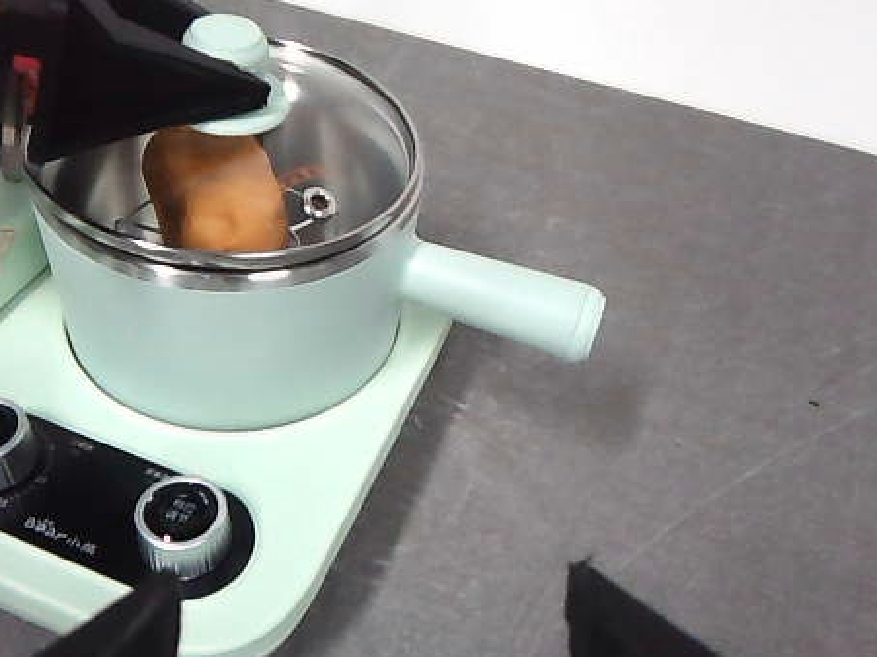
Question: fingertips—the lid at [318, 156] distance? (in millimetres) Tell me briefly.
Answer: 303 mm from the fingertips.

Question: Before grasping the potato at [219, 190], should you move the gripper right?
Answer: no

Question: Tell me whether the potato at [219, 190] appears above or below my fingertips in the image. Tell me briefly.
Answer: The potato at [219, 190] appears above the fingertips in the image.

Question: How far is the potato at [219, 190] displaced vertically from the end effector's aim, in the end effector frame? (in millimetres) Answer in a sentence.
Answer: The potato at [219, 190] is 18 mm up.

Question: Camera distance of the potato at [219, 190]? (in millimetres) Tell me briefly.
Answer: Depth: 349 mm.

